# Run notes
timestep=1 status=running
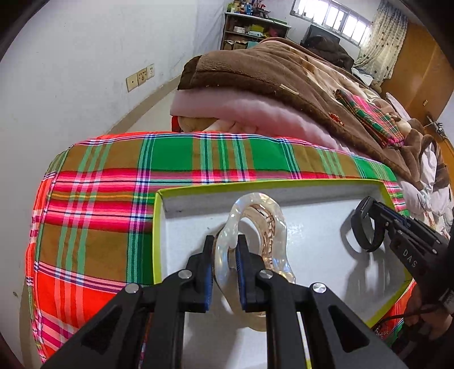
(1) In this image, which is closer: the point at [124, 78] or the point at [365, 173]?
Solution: The point at [365, 173]
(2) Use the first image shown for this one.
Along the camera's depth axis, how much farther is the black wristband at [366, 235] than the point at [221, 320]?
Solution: 0.026 metres
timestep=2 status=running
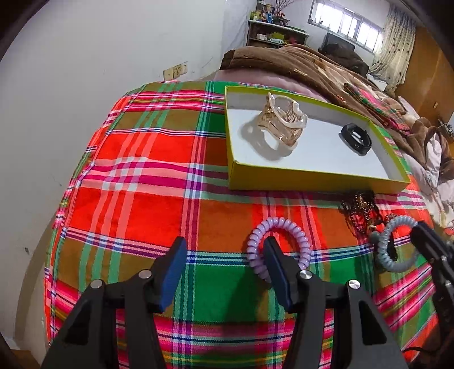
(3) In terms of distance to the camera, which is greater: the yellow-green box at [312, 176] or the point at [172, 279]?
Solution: The yellow-green box at [312, 176]
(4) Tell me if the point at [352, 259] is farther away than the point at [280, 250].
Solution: Yep
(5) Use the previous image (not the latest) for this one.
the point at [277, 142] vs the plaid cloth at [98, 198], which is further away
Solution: The point at [277, 142]
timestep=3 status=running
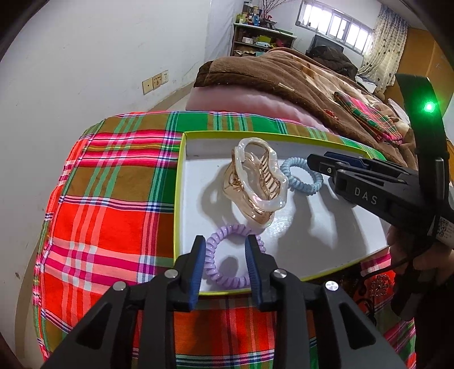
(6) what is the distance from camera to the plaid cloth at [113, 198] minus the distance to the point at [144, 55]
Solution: -0.518 metres
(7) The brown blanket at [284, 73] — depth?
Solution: 0.383 metres
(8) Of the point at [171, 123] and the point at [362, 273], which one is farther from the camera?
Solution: The point at [171, 123]
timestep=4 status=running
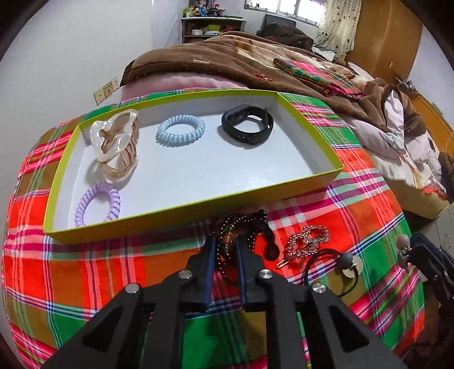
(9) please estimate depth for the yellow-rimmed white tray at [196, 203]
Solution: 0.108 metres
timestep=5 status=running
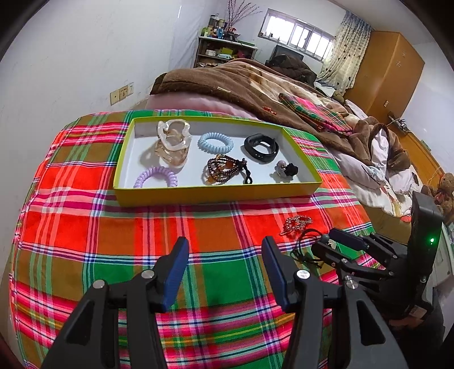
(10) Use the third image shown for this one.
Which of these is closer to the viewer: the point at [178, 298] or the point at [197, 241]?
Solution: The point at [178, 298]
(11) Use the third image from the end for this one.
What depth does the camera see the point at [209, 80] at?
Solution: 0.347 metres
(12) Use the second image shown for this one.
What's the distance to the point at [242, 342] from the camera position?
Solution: 0.088 metres
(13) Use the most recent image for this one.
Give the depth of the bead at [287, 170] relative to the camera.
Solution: 0.255 metres
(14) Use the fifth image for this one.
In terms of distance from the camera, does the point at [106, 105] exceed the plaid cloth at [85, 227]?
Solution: Yep
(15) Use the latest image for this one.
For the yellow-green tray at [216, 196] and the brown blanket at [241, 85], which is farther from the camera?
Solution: The brown blanket
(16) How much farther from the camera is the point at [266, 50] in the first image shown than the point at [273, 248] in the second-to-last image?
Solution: 0.312 metres
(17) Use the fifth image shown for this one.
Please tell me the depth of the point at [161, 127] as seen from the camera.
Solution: 0.207 metres
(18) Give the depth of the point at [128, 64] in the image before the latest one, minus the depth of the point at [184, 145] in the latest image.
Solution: 0.130 metres
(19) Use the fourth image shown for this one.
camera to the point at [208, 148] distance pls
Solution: 0.177 metres
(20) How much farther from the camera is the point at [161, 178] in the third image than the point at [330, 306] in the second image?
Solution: 0.112 metres
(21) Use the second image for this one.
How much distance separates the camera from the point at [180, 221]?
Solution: 0.130 metres
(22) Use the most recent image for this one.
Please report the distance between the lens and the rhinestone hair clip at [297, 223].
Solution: 0.215 metres
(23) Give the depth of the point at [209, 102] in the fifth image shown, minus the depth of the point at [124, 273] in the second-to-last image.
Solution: 0.325 metres
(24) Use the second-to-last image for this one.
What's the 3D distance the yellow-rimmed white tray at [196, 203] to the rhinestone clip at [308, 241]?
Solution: 0.094 metres
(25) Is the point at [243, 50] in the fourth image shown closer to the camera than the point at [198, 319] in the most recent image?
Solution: Nope
